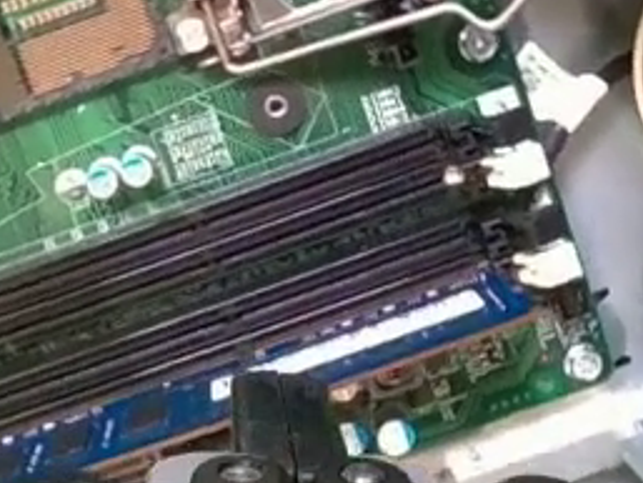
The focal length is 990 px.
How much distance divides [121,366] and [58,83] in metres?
0.060

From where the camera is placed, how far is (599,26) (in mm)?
216

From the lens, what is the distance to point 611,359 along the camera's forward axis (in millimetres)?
225

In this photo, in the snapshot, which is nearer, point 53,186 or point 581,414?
point 53,186

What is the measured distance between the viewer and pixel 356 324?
20.1 cm

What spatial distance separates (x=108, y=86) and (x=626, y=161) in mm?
114

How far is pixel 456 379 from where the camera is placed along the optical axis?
221 mm

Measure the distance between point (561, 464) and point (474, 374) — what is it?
3.2cm

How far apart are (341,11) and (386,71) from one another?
1.6 centimetres

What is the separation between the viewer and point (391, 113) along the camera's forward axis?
0.676 feet

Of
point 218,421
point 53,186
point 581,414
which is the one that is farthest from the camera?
point 581,414

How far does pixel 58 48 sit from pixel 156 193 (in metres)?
0.036

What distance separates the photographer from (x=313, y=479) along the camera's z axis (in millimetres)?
124

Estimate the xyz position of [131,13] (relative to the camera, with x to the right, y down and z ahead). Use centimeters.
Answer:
(-3.8, -4.6, 19.3)

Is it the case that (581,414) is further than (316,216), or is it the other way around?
(581,414)

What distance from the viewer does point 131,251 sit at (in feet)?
0.660

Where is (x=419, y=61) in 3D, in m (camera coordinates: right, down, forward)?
(0.020, -0.037, 0.203)

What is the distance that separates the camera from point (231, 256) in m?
0.204

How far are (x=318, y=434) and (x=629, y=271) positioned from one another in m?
0.116

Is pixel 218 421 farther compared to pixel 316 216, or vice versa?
pixel 316 216

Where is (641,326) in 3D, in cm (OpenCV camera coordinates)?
(7.1, 1.8, 23.4)

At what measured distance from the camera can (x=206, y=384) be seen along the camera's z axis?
0.197 metres

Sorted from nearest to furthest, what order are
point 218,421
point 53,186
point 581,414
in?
1. point 218,421
2. point 53,186
3. point 581,414
